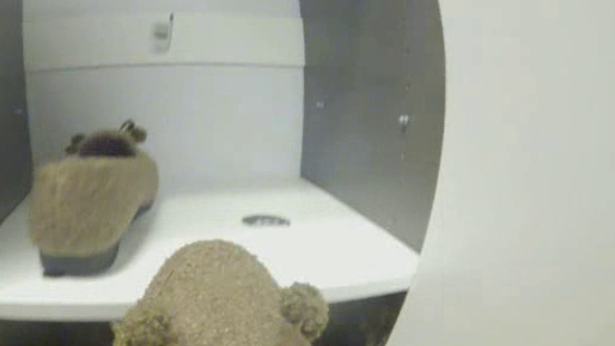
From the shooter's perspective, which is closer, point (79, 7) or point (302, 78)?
point (79, 7)

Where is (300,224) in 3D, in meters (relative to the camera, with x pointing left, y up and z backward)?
(0.005, -0.051, -0.348)

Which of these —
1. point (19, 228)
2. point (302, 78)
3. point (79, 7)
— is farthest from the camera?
point (302, 78)

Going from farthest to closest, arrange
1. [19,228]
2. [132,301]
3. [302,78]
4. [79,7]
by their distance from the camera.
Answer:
[302,78]
[79,7]
[19,228]
[132,301]

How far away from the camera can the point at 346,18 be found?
0.381 metres

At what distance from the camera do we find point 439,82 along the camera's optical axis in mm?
276

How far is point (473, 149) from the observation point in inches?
9.20

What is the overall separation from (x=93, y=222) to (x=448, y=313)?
23.6 centimetres

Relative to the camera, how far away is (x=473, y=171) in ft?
0.766

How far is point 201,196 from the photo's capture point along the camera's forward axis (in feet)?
1.320

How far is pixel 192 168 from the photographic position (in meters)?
0.466

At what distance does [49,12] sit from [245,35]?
236 millimetres

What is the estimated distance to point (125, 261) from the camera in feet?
0.760

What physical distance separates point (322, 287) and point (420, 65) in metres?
0.202

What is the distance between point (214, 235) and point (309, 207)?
0.404 feet

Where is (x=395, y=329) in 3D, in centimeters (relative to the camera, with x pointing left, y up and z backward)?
(-7.8, -13.1, -28.1)

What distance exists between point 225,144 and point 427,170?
10.41 inches

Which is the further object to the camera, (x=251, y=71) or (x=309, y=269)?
(x=251, y=71)

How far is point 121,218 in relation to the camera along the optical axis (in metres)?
0.222

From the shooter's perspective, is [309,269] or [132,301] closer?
[132,301]

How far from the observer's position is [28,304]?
0.534 ft

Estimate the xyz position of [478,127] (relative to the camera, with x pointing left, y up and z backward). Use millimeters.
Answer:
(-110, 34, -229)

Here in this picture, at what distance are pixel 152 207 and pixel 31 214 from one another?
6.39 inches
